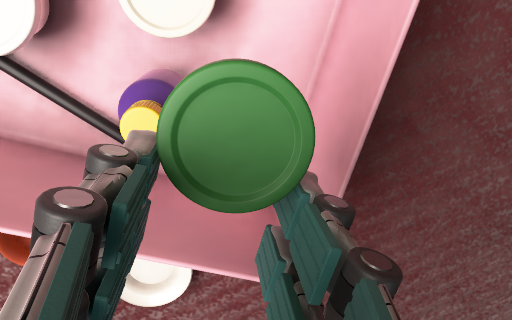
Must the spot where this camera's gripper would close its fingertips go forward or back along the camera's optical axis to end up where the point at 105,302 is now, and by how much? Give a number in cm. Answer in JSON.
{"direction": "back", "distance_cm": 4.2}

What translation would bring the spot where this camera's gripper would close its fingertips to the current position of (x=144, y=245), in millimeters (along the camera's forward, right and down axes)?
(90, -51, 27)

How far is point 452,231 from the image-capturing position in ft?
1.302

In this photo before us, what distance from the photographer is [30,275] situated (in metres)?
0.071

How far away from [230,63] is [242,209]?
5.1cm

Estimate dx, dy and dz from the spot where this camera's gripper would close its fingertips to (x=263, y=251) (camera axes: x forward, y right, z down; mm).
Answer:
(18, 19, 14)

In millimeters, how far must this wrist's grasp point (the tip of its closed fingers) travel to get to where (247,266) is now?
110

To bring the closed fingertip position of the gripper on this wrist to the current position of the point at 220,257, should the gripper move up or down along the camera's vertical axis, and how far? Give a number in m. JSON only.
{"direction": "down", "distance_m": 0.037}

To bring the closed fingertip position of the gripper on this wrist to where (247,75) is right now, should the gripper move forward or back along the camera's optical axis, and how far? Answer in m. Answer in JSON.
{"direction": "back", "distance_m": 0.019}

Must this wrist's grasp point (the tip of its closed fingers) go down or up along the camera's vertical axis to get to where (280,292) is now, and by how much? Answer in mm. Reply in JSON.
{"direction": "down", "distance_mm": 20}

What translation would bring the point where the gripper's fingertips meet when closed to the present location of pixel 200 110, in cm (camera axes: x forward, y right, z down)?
(-1.5, -0.2, -4.1)

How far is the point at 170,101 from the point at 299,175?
0.051 m

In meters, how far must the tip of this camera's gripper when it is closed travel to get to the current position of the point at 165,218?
0.136

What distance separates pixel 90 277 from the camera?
0.308 feet

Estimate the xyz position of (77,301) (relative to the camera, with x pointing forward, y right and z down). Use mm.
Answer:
(74, -33, 26)

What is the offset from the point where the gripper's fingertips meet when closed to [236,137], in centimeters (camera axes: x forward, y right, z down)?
(-1.1, 0.9, -3.2)

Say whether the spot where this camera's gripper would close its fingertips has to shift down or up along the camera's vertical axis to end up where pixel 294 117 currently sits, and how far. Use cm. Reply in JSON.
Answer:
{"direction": "up", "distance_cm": 3.9}

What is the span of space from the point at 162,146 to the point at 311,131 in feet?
0.166

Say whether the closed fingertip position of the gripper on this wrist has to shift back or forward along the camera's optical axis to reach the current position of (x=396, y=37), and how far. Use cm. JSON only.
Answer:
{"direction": "forward", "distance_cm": 5.5}

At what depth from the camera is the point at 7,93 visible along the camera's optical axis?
31.0cm
